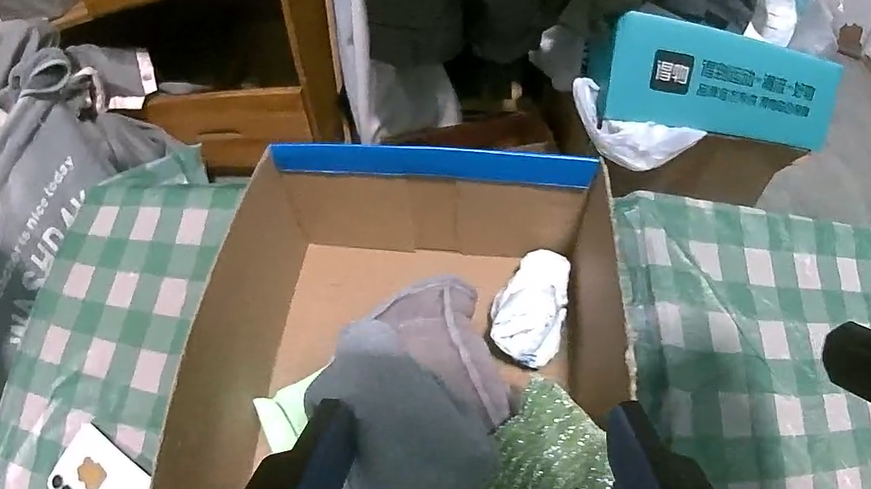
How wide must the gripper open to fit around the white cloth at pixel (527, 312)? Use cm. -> Maybe 5 cm.
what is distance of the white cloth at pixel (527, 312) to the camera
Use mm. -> The depth is 310 mm.
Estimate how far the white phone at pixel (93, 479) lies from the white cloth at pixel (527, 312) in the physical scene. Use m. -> Approximately 0.36 m.
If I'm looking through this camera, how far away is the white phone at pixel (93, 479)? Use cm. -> It's 27 cm away.
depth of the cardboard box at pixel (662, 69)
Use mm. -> That's 513 mm.
